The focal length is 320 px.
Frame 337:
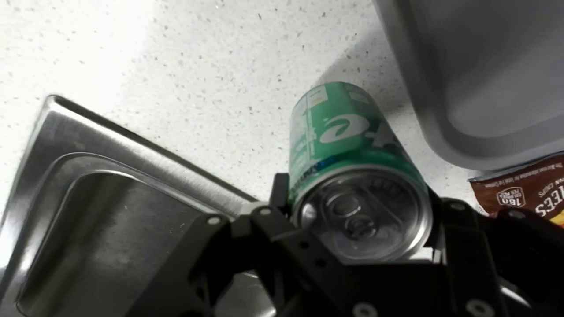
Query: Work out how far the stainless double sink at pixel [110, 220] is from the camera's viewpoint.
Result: approximately 332 millimetres
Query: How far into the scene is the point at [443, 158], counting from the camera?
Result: approximately 237 millimetres
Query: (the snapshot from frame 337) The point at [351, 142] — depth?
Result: approximately 131 millimetres
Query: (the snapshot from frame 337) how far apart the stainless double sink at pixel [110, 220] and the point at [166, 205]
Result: approximately 73 millimetres
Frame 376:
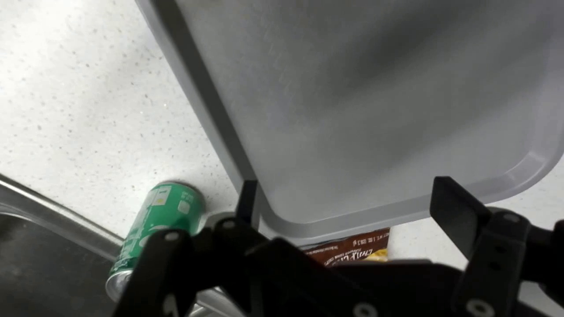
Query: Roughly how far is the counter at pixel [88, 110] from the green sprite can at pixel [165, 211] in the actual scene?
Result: approximately 108 millimetres
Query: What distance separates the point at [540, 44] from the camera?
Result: approximately 255 millimetres
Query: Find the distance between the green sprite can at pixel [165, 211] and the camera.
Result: approximately 286 millimetres
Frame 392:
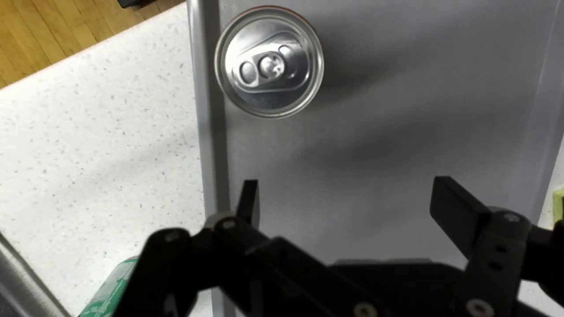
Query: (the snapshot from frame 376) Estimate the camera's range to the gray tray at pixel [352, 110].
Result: approximately 283 millimetres
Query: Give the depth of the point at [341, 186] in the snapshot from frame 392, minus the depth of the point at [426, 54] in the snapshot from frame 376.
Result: 40 millimetres
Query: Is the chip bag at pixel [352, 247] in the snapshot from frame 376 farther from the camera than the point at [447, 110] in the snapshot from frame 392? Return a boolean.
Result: true
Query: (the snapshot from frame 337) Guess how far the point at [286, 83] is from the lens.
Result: approximately 226 millimetres
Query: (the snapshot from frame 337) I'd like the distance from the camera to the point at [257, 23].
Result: approximately 202 millimetres
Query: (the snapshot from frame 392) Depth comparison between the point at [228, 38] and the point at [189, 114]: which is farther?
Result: the point at [189, 114]
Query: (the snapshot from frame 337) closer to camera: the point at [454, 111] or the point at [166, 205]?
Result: the point at [454, 111]
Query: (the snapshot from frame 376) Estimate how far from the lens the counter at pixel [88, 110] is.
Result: approximately 274 millimetres
